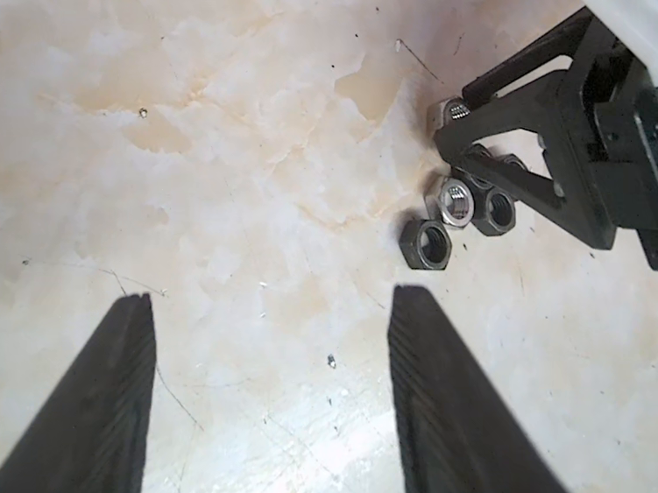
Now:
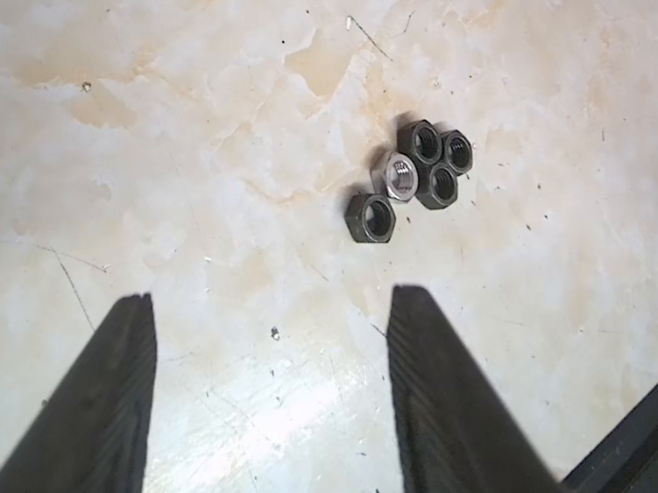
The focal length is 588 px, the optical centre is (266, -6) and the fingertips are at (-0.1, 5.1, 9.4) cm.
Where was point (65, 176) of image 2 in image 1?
[124, 200]
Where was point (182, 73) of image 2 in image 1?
[234, 98]
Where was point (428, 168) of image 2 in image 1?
[484, 193]
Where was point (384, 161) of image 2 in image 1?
[438, 185]
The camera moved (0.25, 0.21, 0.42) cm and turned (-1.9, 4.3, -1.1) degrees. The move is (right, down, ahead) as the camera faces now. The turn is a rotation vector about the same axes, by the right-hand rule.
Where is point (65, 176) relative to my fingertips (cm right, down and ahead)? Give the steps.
Same point in image 1: (124, 200)
Lens distortion: small
With the camera's turn undone = (124, 200) rotated by (1.9, -4.3, 1.1) degrees = (74, 179)
Shift in x = 74 - 65 = 9 px, too small to triangulate
Depth ≈ 22.6 cm
Right of the camera ≈ -7.8 cm
Down from the camera ≈ 6.6 cm
From the fingertips = (right, down, depth) - fingertips = (-7.8, 6.6, 22.6) - (-0.1, 5.1, 9.4) = (-7.7, 1.5, 13.2) cm
Between the fingers? no
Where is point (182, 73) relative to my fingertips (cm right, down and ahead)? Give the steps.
Same point in image 1: (234, 98)
Lens distortion: small
With the camera's turn undone = (234, 98) rotated by (1.9, -4.3, 1.1) degrees = (188, 78)
Shift in x = 188 - 182 = 6 px, too small to triangulate
Depth ≈ 26.3 cm
Right of the camera ≈ -3.8 cm
Down from the camera ≈ 3.3 cm
From the fingertips = (right, down, depth) - fingertips = (-3.8, 3.3, 26.3) - (-0.1, 5.1, 9.4) = (-3.7, -1.8, 16.9) cm
Between the fingers? no
